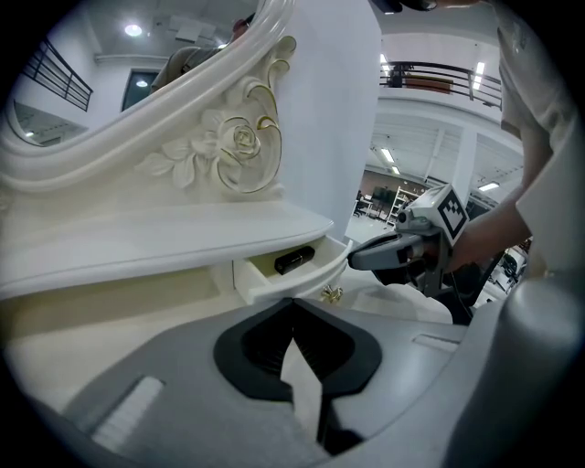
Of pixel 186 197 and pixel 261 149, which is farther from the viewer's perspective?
pixel 261 149

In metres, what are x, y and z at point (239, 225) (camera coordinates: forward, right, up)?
(0.142, -0.057, 0.006)

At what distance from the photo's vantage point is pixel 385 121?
2133mm

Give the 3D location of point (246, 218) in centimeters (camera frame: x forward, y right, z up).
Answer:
(16.3, -5.7, 1.5)

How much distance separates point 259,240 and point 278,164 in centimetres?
17.9

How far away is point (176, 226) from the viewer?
113 mm

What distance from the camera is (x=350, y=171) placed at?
528 mm

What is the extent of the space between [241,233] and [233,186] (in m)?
0.118

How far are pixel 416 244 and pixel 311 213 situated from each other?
0.567 ft

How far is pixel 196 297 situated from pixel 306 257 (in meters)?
0.160

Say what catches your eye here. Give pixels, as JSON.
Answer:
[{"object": "gold knob", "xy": [331, 294]}, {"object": "black makeup tube", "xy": [294, 260]}]

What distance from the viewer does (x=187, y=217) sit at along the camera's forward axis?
0.449 feet

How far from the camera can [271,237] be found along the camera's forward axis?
13.0 cm

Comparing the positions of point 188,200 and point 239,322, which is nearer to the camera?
point 239,322

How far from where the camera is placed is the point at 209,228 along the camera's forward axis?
0.403ft

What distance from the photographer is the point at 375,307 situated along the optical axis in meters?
0.189

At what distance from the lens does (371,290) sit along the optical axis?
22.5cm

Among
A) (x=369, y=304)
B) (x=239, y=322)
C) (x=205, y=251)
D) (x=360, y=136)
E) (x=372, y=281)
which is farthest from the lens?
(x=360, y=136)
